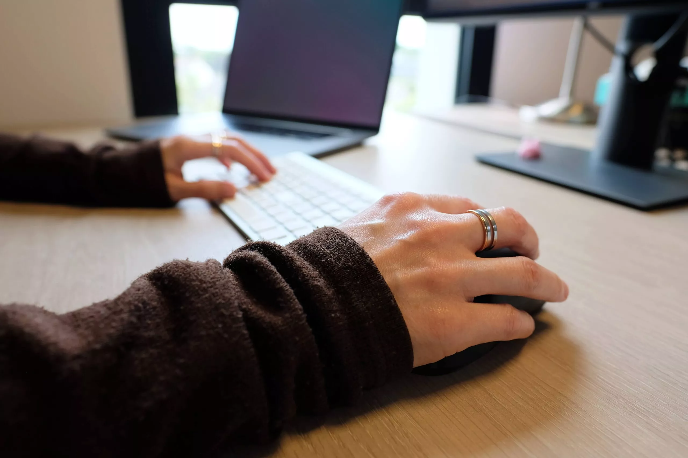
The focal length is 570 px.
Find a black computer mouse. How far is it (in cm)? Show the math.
Pixel: (482, 347)
Endpoints: (442, 375), (519, 255)
Size in pixels = √((519 - 442)² + (375 - 255)²) = 143 px
Actual size ≈ 7.4 cm
Distance from the camera = focal length × actual size / size in pixels = 570 × 7.4 / 143 = 29.5 cm
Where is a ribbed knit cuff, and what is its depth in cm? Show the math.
Pixel: (359, 311)
Endpoints: (327, 228), (387, 381)
Size in pixels = √((387 - 327)² + (381 - 228)²) = 164 px
Actual size ≈ 8.1 cm
Distance from the camera = focal length × actual size / size in pixels = 570 × 8.1 / 164 = 28.2 cm
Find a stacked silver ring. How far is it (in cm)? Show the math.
Pixel: (487, 228)
Endpoints: (482, 210), (492, 248)
Size in pixels = √((492 - 482)² + (248 - 210)²) = 39 px
Actual size ≈ 2.3 cm
Distance from the camera = focal length × actual size / size in pixels = 570 × 2.3 / 39 = 33.6 cm
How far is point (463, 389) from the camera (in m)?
0.282
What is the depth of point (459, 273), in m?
0.306
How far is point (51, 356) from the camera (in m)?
0.235
